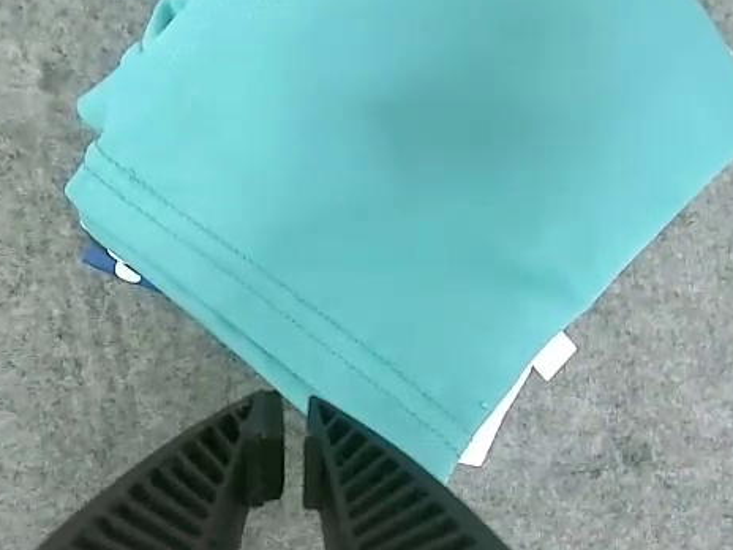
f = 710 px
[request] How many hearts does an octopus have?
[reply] An octopus has three hearts.
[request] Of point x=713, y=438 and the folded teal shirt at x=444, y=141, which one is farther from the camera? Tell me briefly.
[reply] Point x=713, y=438 is the more distant one.
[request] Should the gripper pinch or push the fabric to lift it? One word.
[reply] Pinch
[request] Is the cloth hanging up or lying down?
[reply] The cloth is lying down on a grey surface.
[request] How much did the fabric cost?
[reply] Can't tell from the photo.
